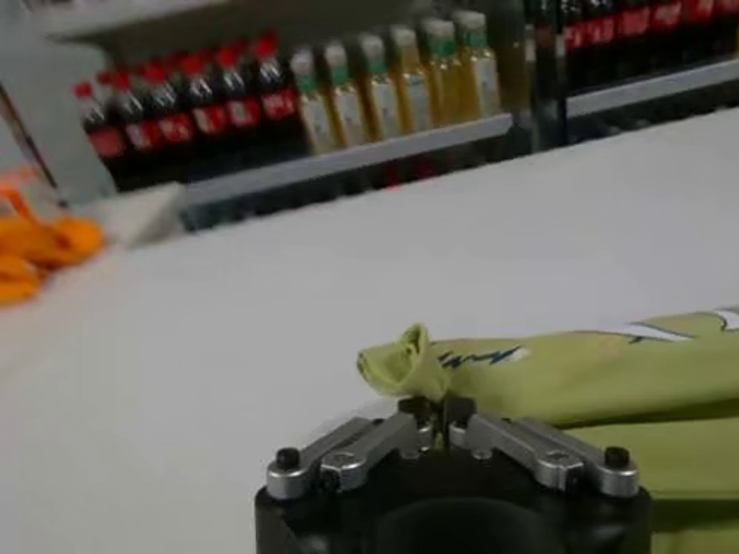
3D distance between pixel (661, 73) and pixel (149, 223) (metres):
1.05
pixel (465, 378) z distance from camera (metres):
0.28
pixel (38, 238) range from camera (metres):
0.61
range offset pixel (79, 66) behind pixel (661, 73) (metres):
0.21
